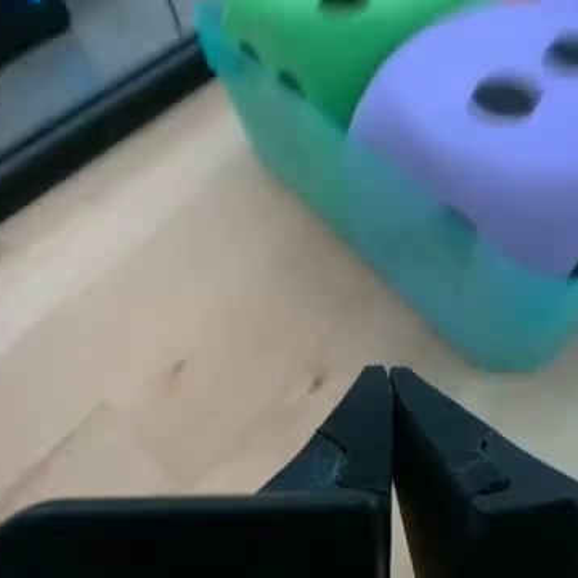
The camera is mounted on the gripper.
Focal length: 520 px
If the wrist rolled 180 degrees so the camera is upside down, would the purple dice seen at (545, 111) show up to the right or left of the green die seen at (320, 40)?
Left
Along the camera's left-right direction, which way would the green die seen at (320, 40) have to move to get closer to the purple dice seen at (545, 111): right or left?
Right
